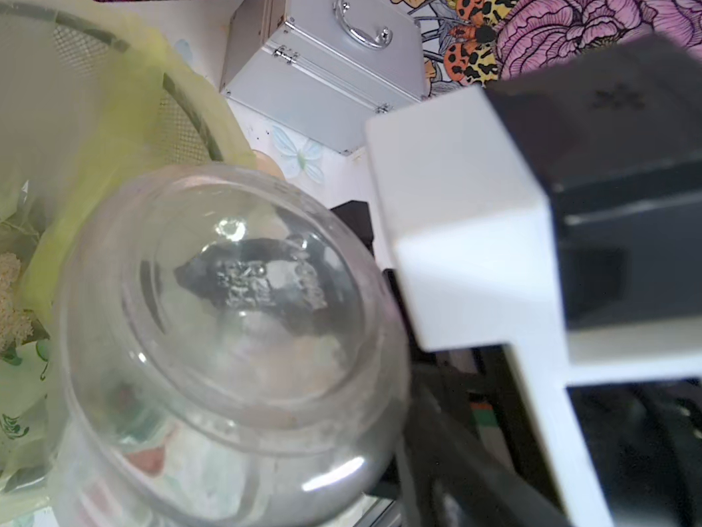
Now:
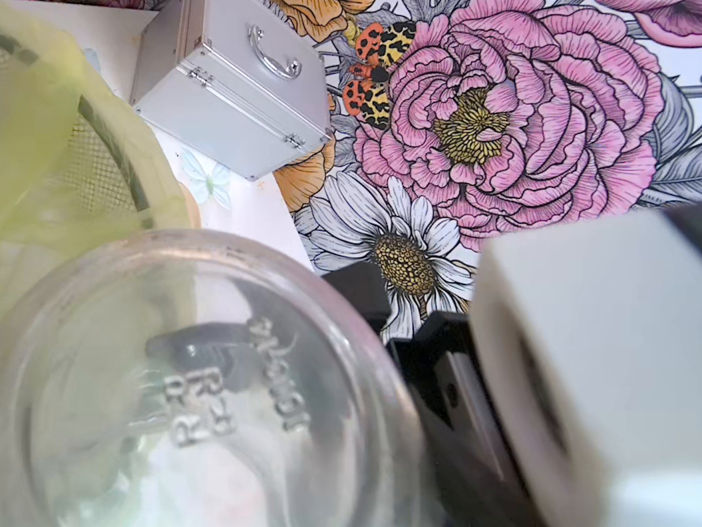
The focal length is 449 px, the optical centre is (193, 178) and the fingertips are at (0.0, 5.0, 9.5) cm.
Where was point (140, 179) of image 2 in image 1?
[215, 140]
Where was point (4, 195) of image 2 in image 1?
[110, 159]
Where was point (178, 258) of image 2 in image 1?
[233, 186]
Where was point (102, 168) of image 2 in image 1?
[185, 134]
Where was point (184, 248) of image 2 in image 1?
[237, 180]
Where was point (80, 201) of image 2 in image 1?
[169, 163]
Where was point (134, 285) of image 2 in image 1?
[199, 200]
